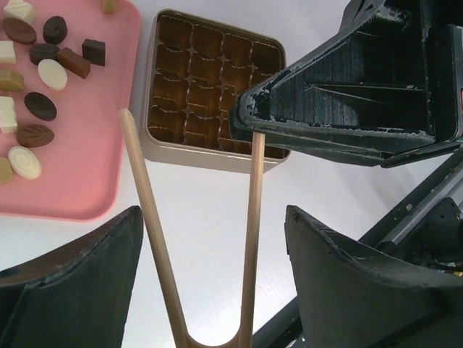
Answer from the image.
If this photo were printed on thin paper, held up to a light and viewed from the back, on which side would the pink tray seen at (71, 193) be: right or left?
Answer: right
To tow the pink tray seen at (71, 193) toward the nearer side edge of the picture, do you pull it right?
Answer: no
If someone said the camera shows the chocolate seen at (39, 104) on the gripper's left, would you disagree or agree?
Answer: agree
